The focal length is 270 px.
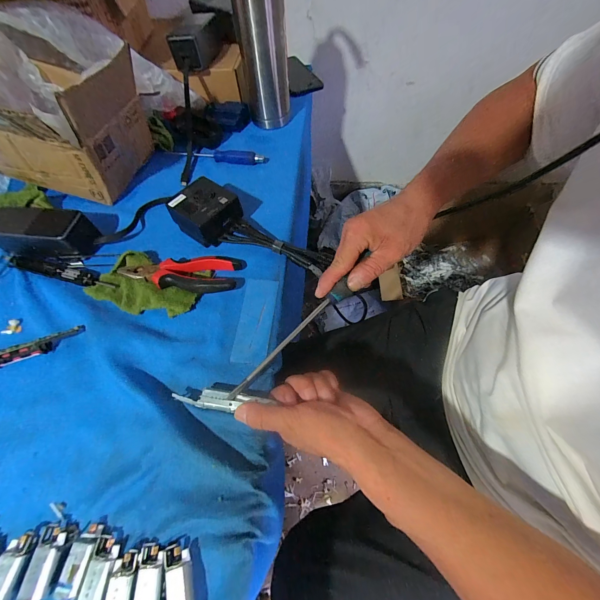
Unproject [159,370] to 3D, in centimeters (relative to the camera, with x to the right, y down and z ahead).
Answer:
(-15.6, 7.8, 30.5)

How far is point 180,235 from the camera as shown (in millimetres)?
410

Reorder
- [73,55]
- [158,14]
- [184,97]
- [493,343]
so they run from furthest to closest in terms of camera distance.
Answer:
[158,14]
[184,97]
[73,55]
[493,343]

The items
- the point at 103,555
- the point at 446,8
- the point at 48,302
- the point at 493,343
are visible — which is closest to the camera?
the point at 103,555

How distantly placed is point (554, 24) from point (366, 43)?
386mm

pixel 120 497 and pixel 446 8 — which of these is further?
pixel 446 8

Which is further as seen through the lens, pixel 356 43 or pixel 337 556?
pixel 356 43

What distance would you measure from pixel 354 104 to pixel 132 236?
67.9 centimetres

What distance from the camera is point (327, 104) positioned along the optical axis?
2.421 feet

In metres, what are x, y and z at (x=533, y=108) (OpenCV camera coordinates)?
(0.249, -0.205, 0.292)

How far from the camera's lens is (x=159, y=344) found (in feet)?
1.043

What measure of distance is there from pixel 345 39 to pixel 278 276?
2.088ft

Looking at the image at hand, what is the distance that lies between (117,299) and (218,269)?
0.130m

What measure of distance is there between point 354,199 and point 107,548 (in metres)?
0.967

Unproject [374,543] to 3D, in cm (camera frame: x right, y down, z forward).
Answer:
(9.2, 30.2, 33.9)

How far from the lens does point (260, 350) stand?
31.6cm

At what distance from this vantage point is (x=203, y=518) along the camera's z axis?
0.235m

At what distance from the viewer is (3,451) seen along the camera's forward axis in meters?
0.277

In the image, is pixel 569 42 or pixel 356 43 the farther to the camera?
pixel 356 43

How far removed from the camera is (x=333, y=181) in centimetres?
94.6

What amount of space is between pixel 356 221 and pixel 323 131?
2.157 feet

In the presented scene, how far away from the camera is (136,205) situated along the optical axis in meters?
0.441

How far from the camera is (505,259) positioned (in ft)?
3.176
